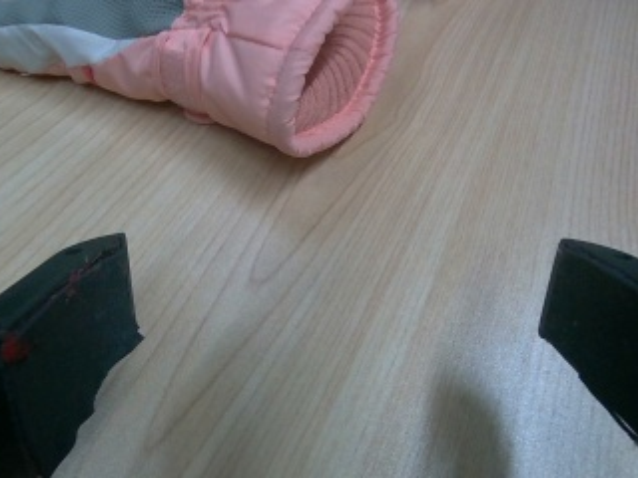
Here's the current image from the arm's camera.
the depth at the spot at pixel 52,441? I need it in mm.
The camera is 63 mm from the spot at pixel 52,441.
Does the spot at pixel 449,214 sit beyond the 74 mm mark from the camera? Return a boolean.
true
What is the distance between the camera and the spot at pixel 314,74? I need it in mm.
I'd estimate 161 mm.
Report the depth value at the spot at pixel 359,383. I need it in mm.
110 mm or so.
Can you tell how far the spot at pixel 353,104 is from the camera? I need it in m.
Its depth is about 0.161 m.
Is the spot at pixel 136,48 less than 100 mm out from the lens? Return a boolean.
false
